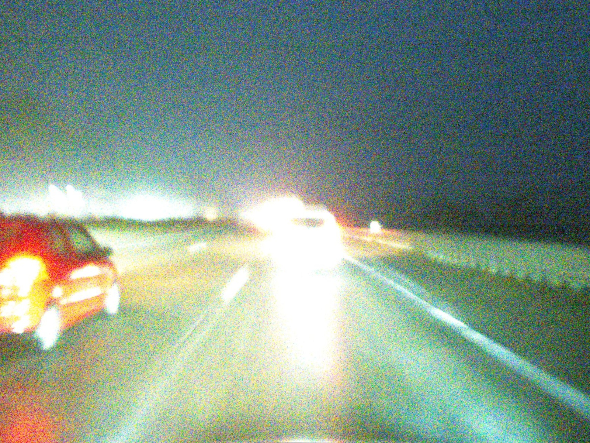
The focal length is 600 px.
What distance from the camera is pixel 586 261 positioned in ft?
39.7

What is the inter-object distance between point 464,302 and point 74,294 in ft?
23.8

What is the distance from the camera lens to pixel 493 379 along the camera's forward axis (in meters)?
5.94

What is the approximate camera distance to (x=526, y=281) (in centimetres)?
1511

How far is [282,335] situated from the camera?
813 centimetres

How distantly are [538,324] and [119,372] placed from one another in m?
6.49

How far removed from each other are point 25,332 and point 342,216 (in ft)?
35.6

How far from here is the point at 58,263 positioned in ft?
22.7

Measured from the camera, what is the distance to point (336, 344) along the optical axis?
7.45m

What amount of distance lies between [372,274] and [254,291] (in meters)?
5.65

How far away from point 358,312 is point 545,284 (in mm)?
5749

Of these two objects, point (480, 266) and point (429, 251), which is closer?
point (480, 266)

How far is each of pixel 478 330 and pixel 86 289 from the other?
214 inches

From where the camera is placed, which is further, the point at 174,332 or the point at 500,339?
the point at 174,332

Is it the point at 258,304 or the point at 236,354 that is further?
the point at 258,304

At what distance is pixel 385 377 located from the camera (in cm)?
599

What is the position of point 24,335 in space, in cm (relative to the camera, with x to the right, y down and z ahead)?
(-271, 109, 596)

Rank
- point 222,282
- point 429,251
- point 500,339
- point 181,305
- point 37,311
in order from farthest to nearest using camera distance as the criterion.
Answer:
point 429,251, point 222,282, point 181,305, point 500,339, point 37,311

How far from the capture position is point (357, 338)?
793 cm

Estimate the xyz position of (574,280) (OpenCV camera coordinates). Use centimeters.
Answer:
(584, 117, 1247)

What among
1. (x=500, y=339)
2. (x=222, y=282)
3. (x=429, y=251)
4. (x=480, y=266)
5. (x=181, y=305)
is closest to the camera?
(x=500, y=339)

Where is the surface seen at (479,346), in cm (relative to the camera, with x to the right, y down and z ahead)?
(232, 149, 753)

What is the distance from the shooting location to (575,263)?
12393 mm
